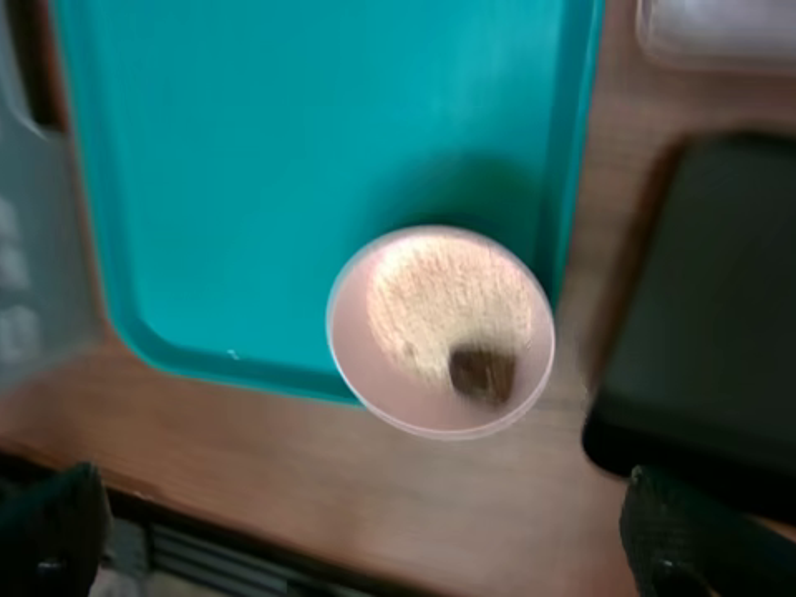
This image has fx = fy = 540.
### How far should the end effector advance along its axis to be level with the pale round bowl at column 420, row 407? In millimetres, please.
About 193mm along the axis.

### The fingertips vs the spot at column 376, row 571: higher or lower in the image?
The fingertips are higher in the image.

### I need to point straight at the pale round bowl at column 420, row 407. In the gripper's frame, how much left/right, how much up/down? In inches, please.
Go 1.3in right and 4.8in down.

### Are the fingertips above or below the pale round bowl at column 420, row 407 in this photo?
The fingertips appear below the pale round bowl at column 420, row 407 in the photo.

